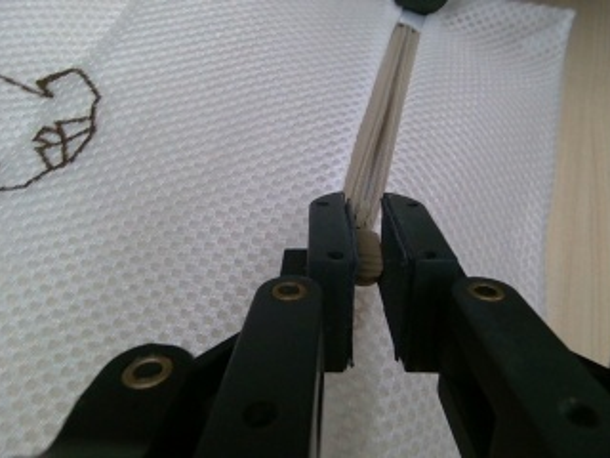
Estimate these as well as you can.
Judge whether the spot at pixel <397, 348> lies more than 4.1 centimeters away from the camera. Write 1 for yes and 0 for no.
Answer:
1
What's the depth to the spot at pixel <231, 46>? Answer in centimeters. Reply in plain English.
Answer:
Roughly 17.8 centimeters.
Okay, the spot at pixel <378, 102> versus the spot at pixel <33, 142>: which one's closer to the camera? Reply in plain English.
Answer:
It looks like the spot at pixel <33, 142> is nearer.
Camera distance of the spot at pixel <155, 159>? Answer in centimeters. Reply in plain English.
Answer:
15.4 centimeters.
